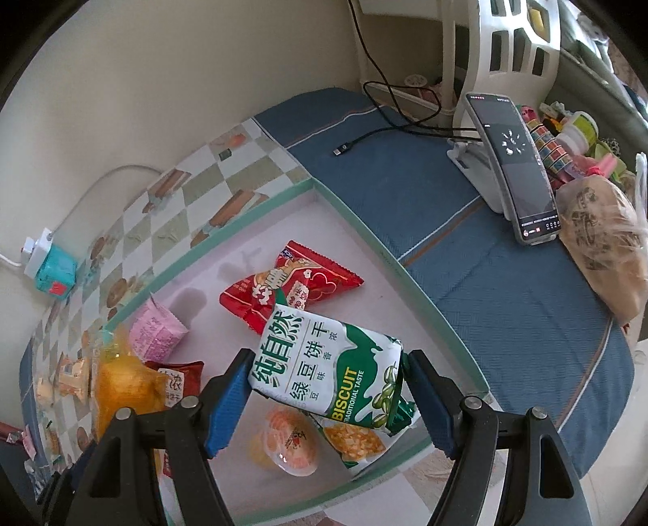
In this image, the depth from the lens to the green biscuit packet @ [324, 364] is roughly 9.6 cm.
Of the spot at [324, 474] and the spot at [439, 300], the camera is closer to the spot at [324, 474].
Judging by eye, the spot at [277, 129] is 32.8 cm from the camera.
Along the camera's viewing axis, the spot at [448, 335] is 14.9 cm out.
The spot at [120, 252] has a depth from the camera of 28.9 cm.
